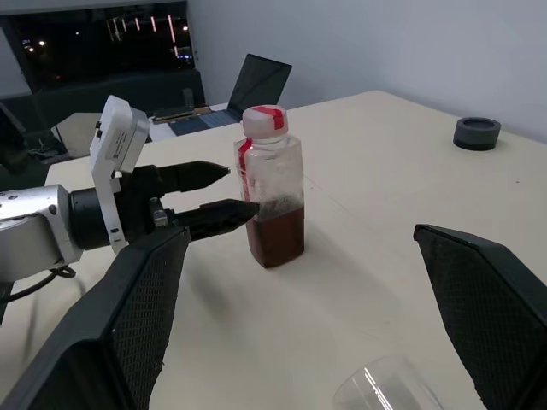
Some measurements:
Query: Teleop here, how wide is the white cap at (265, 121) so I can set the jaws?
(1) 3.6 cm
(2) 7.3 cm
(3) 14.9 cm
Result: (1)
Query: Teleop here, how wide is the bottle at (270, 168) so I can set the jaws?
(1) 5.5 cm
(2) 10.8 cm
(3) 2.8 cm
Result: (1)
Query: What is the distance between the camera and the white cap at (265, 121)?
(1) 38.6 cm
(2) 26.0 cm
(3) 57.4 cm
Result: (2)
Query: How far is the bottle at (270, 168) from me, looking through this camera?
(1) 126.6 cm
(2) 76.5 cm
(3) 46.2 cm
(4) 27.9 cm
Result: (4)
